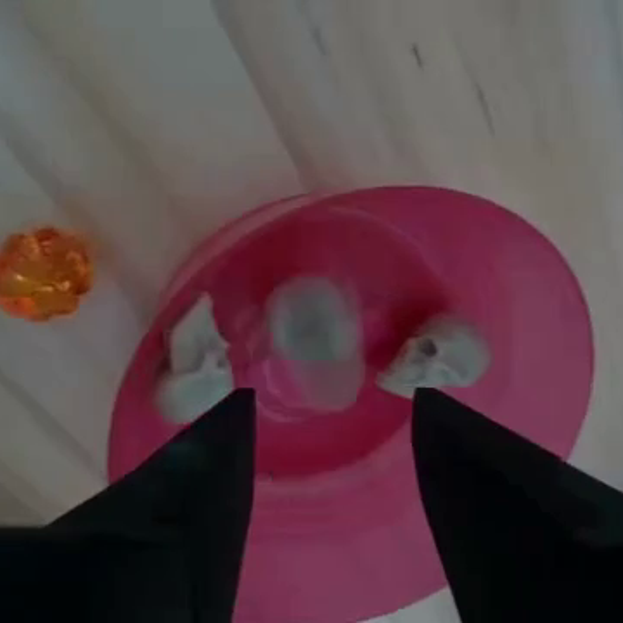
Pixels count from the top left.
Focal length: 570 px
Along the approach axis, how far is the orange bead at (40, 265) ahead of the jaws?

2.9 cm

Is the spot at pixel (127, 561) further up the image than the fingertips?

no

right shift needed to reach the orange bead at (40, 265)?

no

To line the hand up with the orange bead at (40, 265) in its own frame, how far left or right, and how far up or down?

left 6.6 cm, up 2.1 cm

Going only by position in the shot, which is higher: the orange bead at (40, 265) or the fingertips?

the orange bead at (40, 265)

